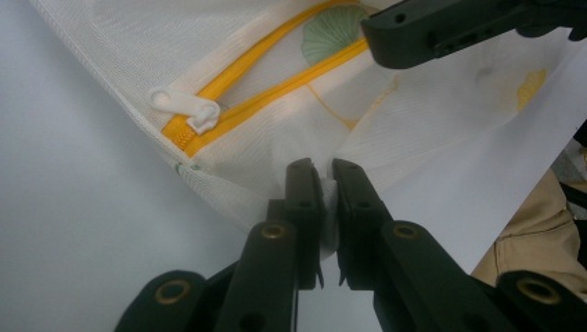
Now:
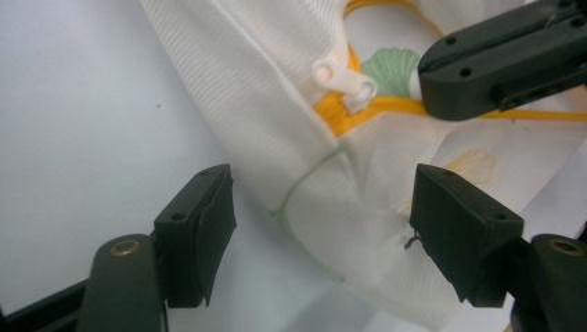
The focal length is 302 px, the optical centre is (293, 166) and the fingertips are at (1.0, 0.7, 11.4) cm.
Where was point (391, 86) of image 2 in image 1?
[338, 41]
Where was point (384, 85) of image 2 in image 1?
[331, 41]
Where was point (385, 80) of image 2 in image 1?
[333, 37]
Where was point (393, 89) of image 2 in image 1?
[341, 43]
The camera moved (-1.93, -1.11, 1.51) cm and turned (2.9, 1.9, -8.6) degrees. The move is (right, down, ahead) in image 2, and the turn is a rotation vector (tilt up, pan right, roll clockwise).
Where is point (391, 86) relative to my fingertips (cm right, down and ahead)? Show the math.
Same point in image 1: (338, 41)
Lens distortion: small
With the camera's turn undone = (338, 41) rotated by (-2.9, -1.9, 8.6) degrees = (344, 66)
Disparity in x = 344 - 391 = -47 px
Pixels from centre = 344 - 293 = 51 px
Depth = (focal length × move right - pixels from centre × move ahead) / disparity = (302 × (-1.93) - 51 × 1.51) / (-47) = (-582.86 - 77.01) / (-47) = -659.87 / (-47) = 14.0 cm
Right of the camera = (x - centre x) × depth / focal length = (391 - 293) × 14.0 / 302 = 4.5 cm
Down from the camera = (y - centre y) × depth / focal length = (86 - 166) × 14.0 / 302 = -3.7 cm
From the fingertips = (right, down, depth) - fingertips = (4.5, -3.7, 14.0) - (1.0, 0.7, 11.4) = (3.5, -4.4, 2.6) cm
Would the fingertips close on that exact spot? no
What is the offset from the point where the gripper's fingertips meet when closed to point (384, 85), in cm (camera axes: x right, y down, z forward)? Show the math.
Same point in image 1: (331, 41)
Lens distortion: small
With the camera's turn undone = (331, 41) rotated by (-2.9, -1.9, 8.6) degrees = (337, 65)
Disparity in x = 337 - 384 = -47 px
Pixels from centre = 337 - 293 = 44 px
Depth = (focal length × move right - pixels from centre × move ahead) / disparity = (302 × (-1.93) - 44 × 1.51) / (-47) = (-582.86 - 66.44) / (-47) = -649.3 / (-47) = 13.8 cm
Right of the camera = (x - centre x) × depth / focal length = (384 - 293) × 13.8 / 302 = 4.2 cm
Down from the camera = (y - centre y) × depth / focal length = (85 - 166) × 13.8 / 302 = -3.7 cm
From the fingertips = (right, down, depth) - fingertips = (4.2, -3.7, 13.8) - (1.0, 0.7, 11.4) = (3.2, -4.4, 2.4) cm
Would the fingertips close on that exact spot? no
